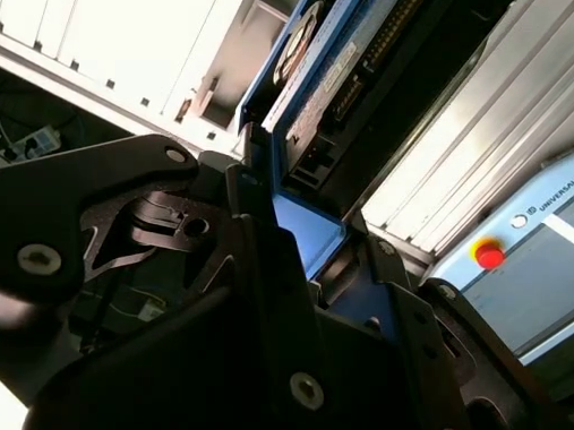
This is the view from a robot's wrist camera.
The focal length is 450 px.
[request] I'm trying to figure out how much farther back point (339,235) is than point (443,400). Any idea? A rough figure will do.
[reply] Measured from the camera, point (339,235) sits behind point (443,400) by 5cm.
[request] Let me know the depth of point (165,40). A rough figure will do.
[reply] Looking through the camera, point (165,40) is about 44cm away.
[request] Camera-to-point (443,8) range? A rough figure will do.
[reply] In camera coordinates, point (443,8) has a depth of 11cm.
